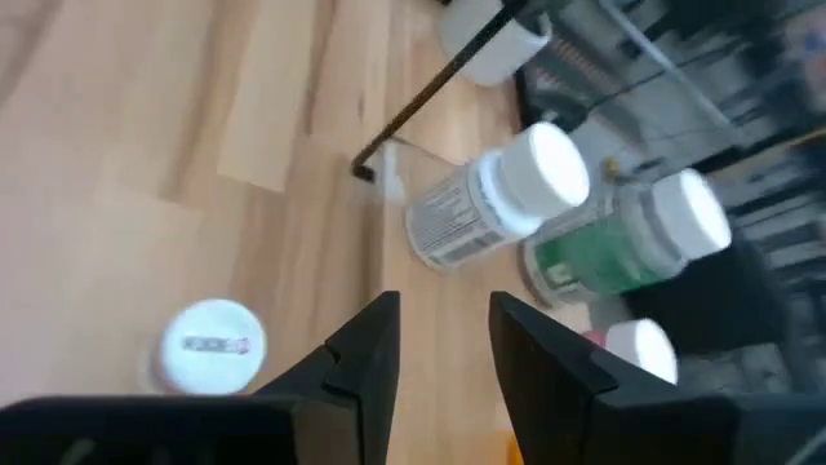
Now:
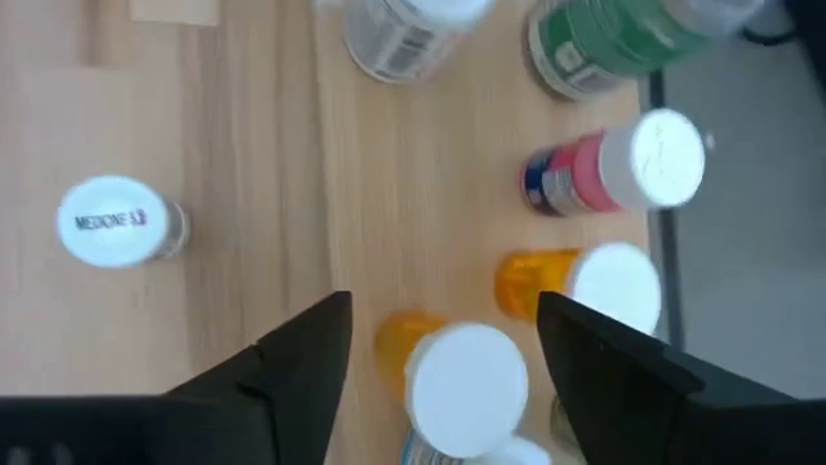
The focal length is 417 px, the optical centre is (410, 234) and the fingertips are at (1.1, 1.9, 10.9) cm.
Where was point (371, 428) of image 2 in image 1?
out of view
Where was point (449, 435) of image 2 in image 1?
out of view
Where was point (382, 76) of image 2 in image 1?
[434, 264]
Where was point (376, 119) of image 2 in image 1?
[422, 297]
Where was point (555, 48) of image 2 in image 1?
[549, 266]
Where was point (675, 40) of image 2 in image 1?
[640, 274]
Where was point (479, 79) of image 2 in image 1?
[491, 280]
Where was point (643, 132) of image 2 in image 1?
[640, 331]
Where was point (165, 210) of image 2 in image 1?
[265, 343]
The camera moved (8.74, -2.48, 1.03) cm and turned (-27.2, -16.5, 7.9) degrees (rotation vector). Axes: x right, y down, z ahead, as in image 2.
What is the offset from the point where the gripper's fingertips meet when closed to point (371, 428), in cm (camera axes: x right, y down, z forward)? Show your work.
Same point in image 1: out of view, so can't triangulate
Depth by eye ≈ 19.8 cm
Right of the camera = (x - centre x) × depth / focal length = (371 - 410) × 19.8 / 417 = -1.9 cm
Down from the camera = (y - centre y) × depth / focal length = (428 - 234) × 19.8 / 417 = 9.2 cm
From the fingertips = (right, down, depth) - fingertips = (-1.9, 9.2, 19.8) - (1.1, 1.9, 10.9) = (-3.0, 7.3, 8.9) cm
Between the fingers? no
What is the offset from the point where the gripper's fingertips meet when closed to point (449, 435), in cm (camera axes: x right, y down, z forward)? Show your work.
Same point in image 1: out of view, so can't triangulate
Depth by eye ≈ 13.8 cm
Right of the camera = (x - centre x) × depth / focal length = (449 - 410) × 13.8 / 417 = 1.3 cm
Down from the camera = (y - centre y) × depth / focal length = (435 - 234) × 13.8 / 417 = 6.7 cm
From the fingertips = (right, down, depth) - fingertips = (1.3, 6.7, 13.8) - (1.1, 1.9, 10.9) = (0.2, 4.8, 2.9) cm
Between the fingers? no
